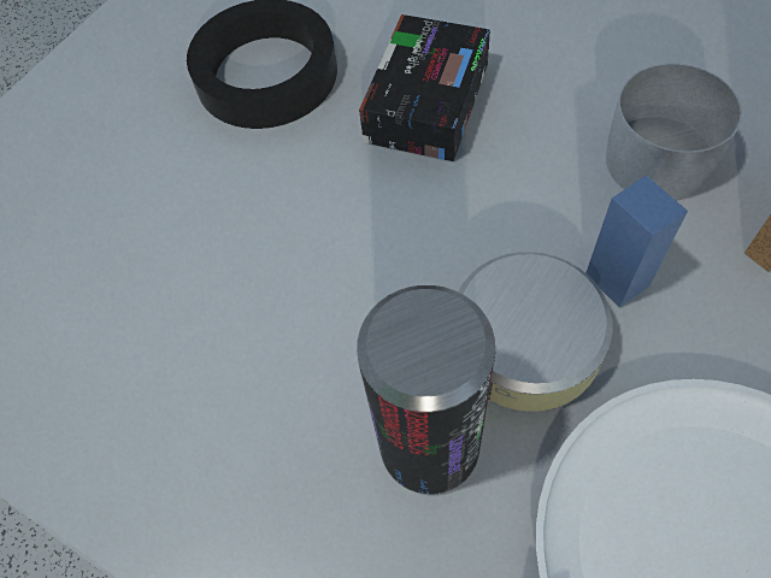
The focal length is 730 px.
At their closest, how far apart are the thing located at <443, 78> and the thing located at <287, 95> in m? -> ~0.04 metres
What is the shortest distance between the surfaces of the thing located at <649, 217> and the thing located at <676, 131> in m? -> ~0.04 metres
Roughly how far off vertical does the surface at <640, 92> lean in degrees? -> ~1 deg
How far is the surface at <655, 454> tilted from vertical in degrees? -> ~90 deg
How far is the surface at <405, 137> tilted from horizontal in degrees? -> ~90 deg
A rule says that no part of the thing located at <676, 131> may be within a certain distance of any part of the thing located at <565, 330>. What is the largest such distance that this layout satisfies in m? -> ~0.08 metres
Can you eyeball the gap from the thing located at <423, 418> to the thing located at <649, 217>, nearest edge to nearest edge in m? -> ~0.11 metres
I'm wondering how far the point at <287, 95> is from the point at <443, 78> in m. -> ~0.11 metres
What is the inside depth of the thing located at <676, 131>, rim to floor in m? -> ~0.04 metres
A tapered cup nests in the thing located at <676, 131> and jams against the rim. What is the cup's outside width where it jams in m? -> ~0.07 metres
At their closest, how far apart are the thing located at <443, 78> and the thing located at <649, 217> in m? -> ~0.12 metres
